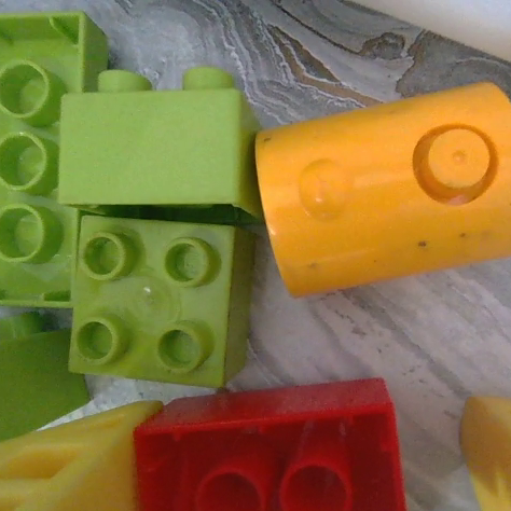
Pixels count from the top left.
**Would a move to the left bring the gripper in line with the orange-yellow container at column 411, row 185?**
no

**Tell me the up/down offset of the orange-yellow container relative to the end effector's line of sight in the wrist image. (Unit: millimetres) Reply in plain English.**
Move 54 mm up.

